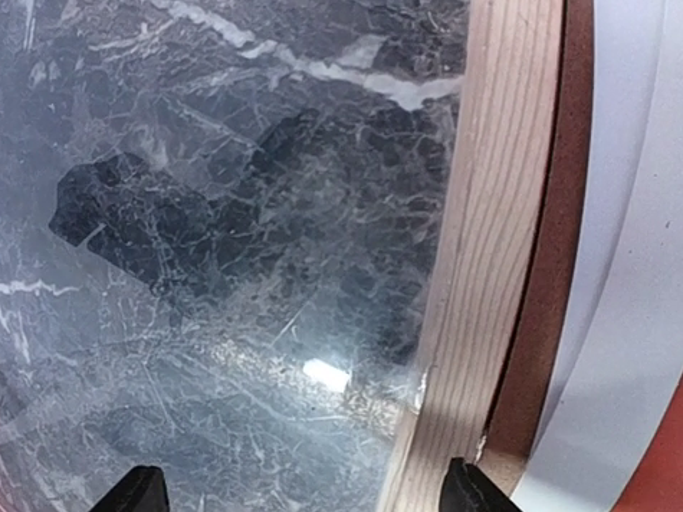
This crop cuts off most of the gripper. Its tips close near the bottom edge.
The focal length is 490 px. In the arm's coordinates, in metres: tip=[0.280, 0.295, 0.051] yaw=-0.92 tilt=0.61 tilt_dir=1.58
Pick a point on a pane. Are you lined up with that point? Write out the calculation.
Pane: at (210, 87)
Where the gripper would land if lowered vertically: (373, 421)
Error right in the image: about -0.053 m
Error up in the image: about 0.093 m
Image right, in the arm's axes = (cos(yaw), sin(yaw)) = (cos(-0.92), sin(-0.92)) = (0.606, -0.796)
Image up, in the arm's axes = (-sin(yaw), cos(yaw)) = (0.796, 0.606)
Move = error right * image right + error up * image up = -0.053 * (0.606, -0.796) + 0.093 * (0.796, 0.606) = (0.042, 0.099) m
Goal = tip + move = (0.280, 0.295) + (0.042, 0.099) = (0.322, 0.394) m
Length of the move = sqrt(0.042^2 + 0.099^2) = 0.108 m
Lined up (within 0.02 m)? 0.108 >= 0.02, so no
